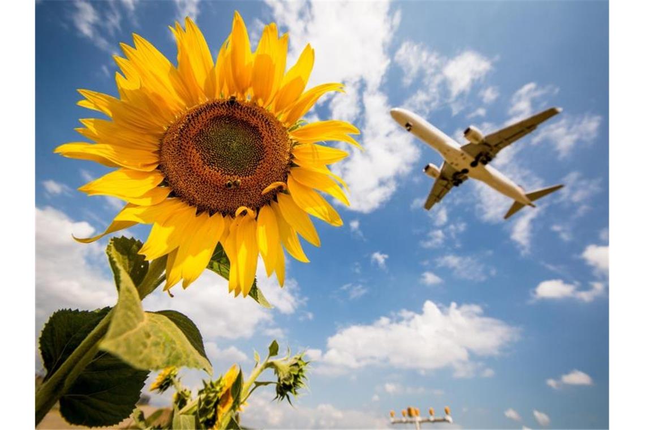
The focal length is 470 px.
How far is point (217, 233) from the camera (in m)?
0.566
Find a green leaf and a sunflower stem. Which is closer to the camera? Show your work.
Green leaf: at (146, 334), depth ~ 36.6 cm
Sunflower stem: at (88, 349), depth ~ 45.2 cm
Compare the depths: 36.6 < 45.2
Closer to the camera: green leaf
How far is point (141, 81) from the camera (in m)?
0.539
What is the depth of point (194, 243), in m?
0.553
